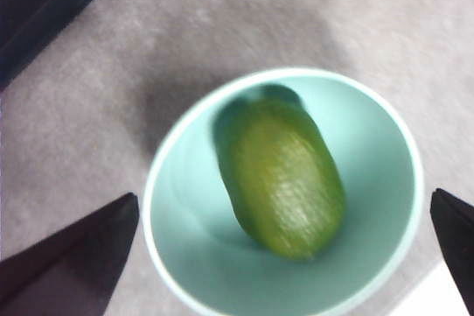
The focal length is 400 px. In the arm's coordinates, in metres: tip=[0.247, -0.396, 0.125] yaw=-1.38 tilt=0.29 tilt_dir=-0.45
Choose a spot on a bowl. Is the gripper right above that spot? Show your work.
Bowl: pixel (246, 277)
Where the gripper would land: (266, 156)
Offset right in the image ≈ -0.009 m
Offset up in the image ≈ -0.063 m
Image right, in the arm's axes = (cos(yaw), sin(yaw)) = (cos(-1.38), sin(-1.38)) = (0.190, -0.982)
Image up, in the arm's axes = (-sin(yaw), cos(yaw)) = (0.982, 0.190)
Move = offset right * image right + offset up * image up = -0.009 * (0.190, -0.982) + (-0.063) * (0.982, 0.190) = (-0.064, -0.003) m
New position = tip + move = (0.247, -0.396) + (-0.064, -0.003) = (0.183, -0.399) m
Distance to move = sqrt((-0.064)^2 + (-0.003)^2) = 0.064 m
Lined up (within 0.02 m)? 0.064 >= 0.02, so no
